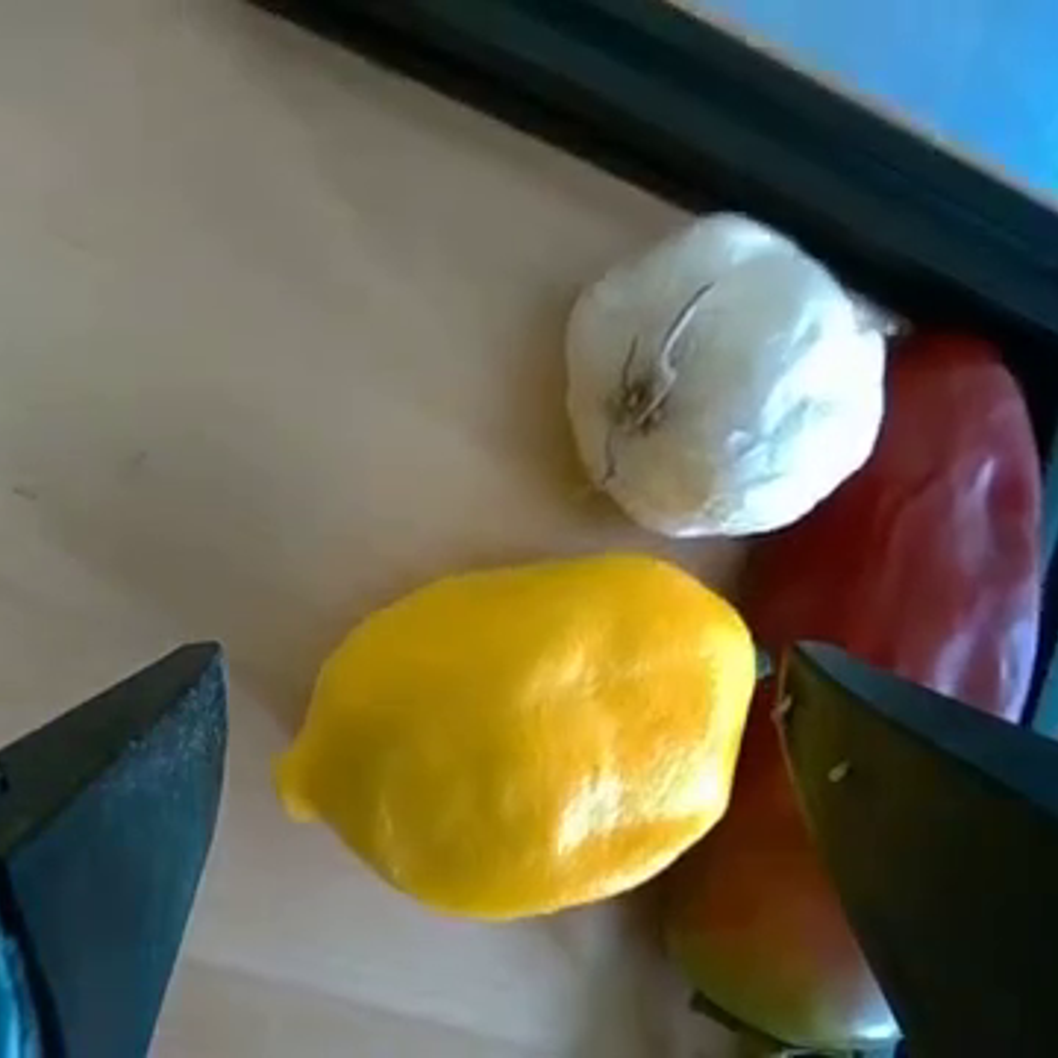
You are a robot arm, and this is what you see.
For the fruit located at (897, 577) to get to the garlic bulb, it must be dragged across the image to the left.
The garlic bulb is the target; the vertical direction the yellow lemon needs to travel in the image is up.
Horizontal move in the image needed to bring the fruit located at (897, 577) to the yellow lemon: left.
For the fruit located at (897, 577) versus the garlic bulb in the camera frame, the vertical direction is down.
